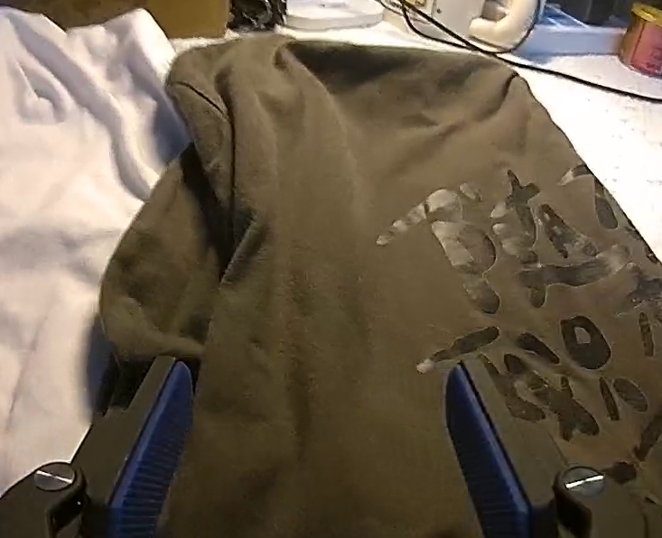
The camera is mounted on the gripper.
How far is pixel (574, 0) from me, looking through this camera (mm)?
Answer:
460
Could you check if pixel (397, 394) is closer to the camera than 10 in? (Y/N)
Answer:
Y
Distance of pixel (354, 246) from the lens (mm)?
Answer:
209
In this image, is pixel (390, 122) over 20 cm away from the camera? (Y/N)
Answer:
Y
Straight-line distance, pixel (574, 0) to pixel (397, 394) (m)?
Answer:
0.475
